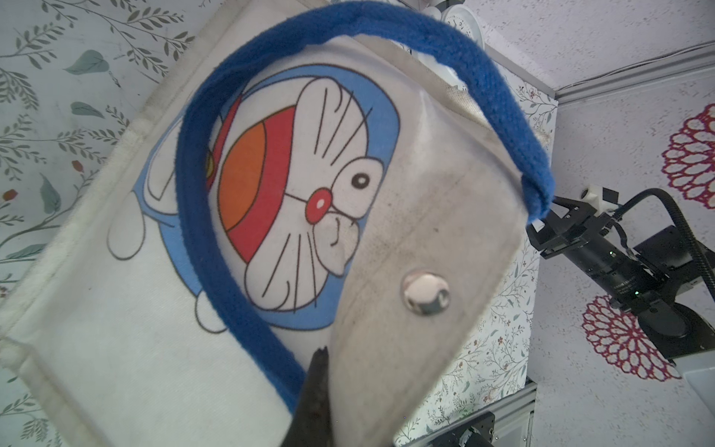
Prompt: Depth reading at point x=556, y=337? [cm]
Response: 66.9

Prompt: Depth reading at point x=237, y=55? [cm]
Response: 15.1

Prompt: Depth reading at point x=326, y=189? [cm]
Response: 13.0

